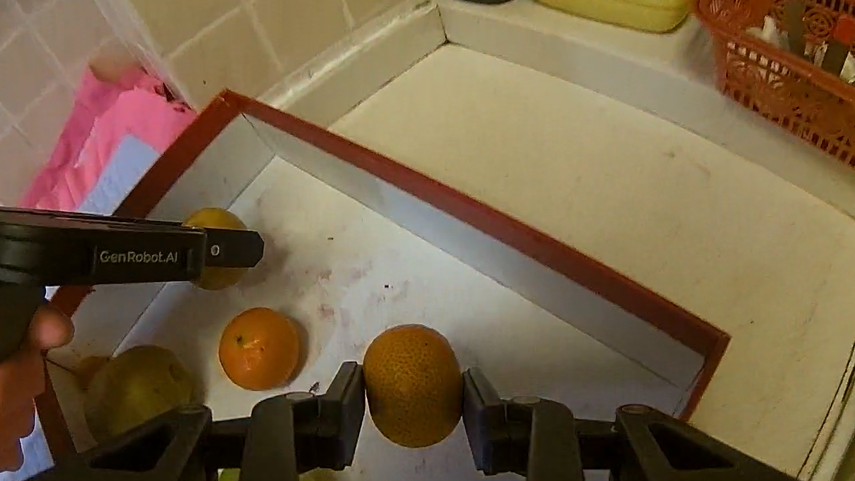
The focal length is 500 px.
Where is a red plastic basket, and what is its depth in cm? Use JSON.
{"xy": [825, 77], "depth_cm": 19.2}
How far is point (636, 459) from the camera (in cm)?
6.9
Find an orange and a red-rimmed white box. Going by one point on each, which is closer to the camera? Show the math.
Orange: at (412, 385), depth ≈ 12.3 cm
Red-rimmed white box: at (478, 211), depth ≈ 18.5 cm
Comparison: 12.3 < 18.5
Closer to the camera: orange
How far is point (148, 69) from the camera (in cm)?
41.3
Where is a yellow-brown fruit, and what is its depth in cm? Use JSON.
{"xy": [138, 388], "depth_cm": 22.2}
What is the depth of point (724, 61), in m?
0.255
